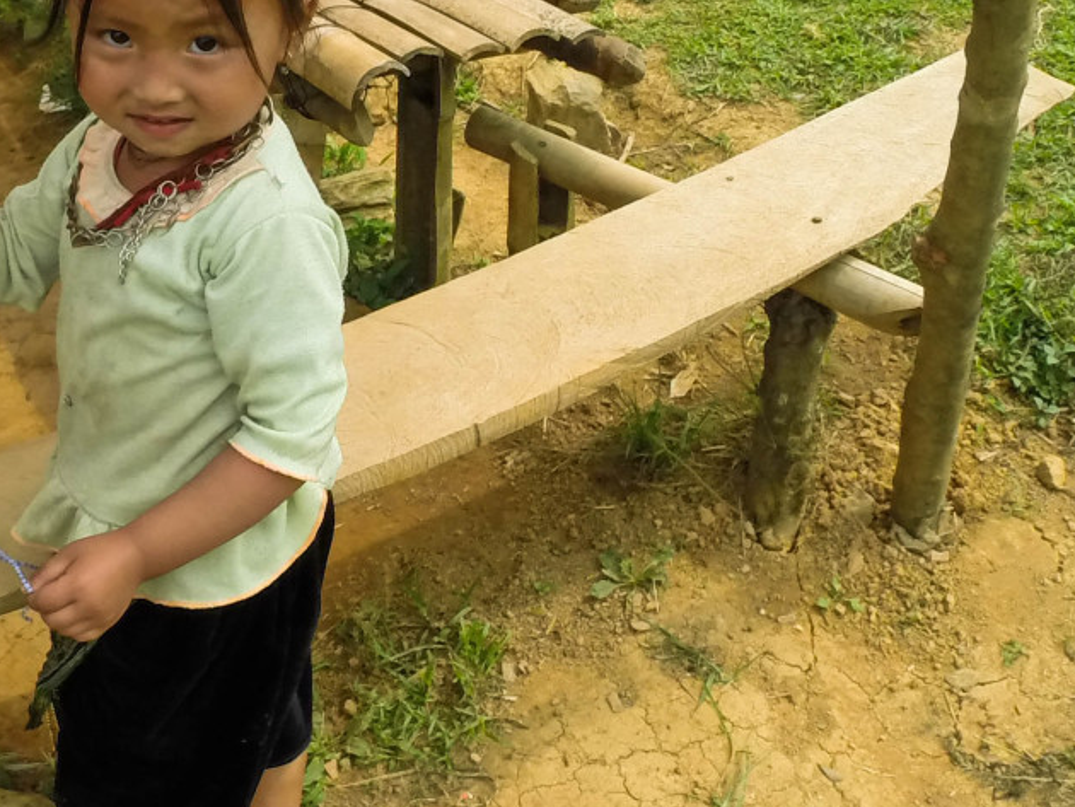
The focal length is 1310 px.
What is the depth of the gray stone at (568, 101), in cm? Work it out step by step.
Opposite edges: (527, 96), (621, 134)
Actual span: about 32.9 cm
Span in pixels = sqrt((621 - 527)^2 + (134 - 96)^2) = 101 px
Depth = focal length * actual span / span in pixels = 1310 * 32.9 / 101 = 426.7 cm
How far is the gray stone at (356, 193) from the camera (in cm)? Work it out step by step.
Opposite edges: (321, 195), (395, 183)
Actual span: about 25.0 cm
Span in pixels = sqrt((395 - 321)^2 + (195 - 183)^2) = 75 px
Depth = focal length * actual span / span in pixels = 1310 * 25.0 / 75 = 436.7 cm
